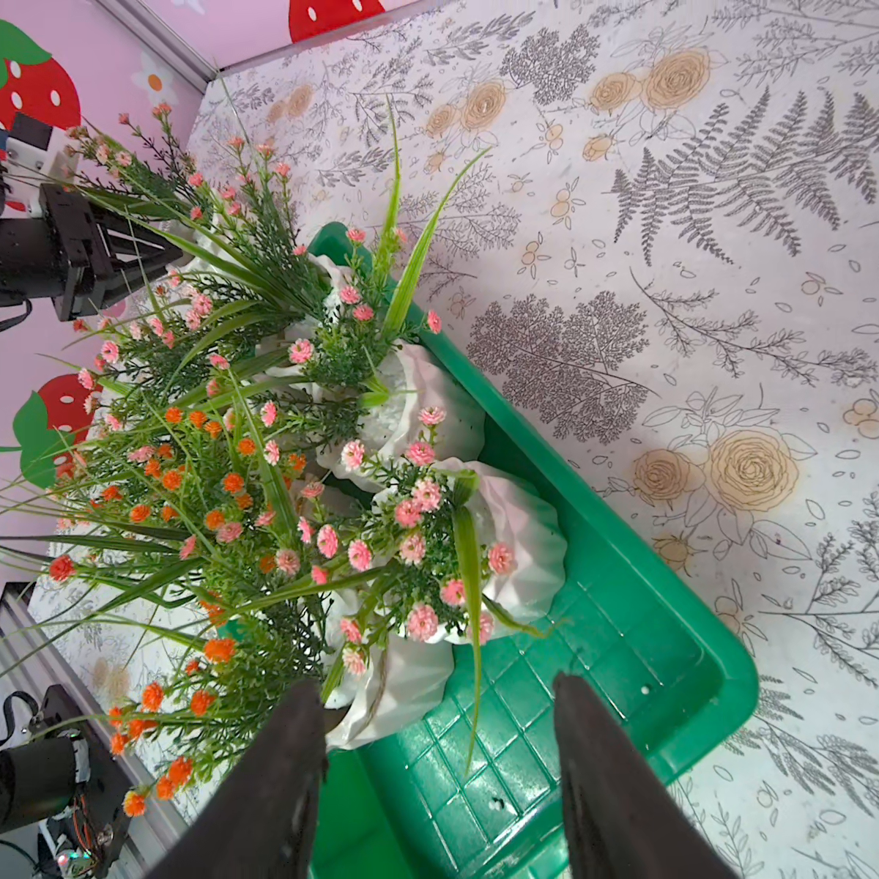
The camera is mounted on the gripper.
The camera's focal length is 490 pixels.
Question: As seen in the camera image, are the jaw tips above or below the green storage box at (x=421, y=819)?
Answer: In the camera image, the jaw tips are above the green storage box at (x=421, y=819).

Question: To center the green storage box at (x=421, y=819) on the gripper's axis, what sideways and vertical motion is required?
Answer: Shift 1 centimetre left and 24 centimetres down.

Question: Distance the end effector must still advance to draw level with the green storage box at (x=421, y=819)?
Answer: Something like 11 centimetres.

